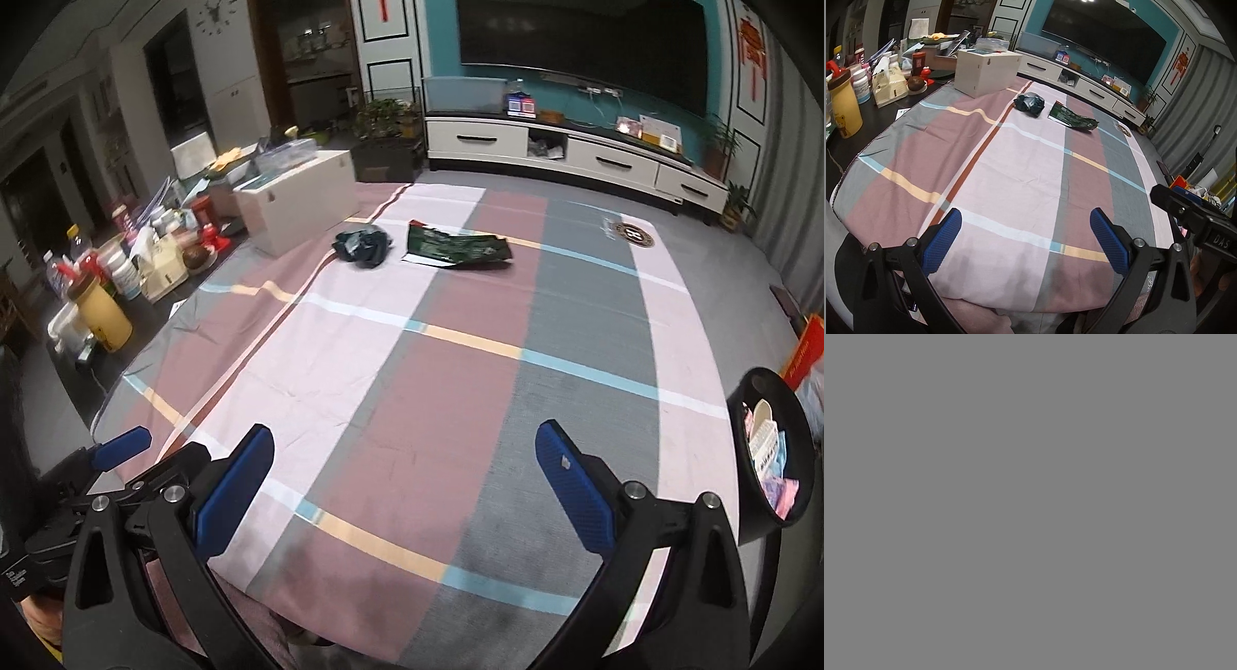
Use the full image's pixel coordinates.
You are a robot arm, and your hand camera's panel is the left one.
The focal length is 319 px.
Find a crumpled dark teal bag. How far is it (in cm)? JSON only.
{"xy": [362, 246], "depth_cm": 38.9}
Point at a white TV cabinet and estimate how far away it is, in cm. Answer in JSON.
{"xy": [565, 149], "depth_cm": 142.3}
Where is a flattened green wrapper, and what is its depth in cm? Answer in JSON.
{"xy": [455, 249], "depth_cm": 38.4}
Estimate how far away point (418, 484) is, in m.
0.221
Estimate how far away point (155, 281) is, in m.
0.417
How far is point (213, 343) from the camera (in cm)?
34.3
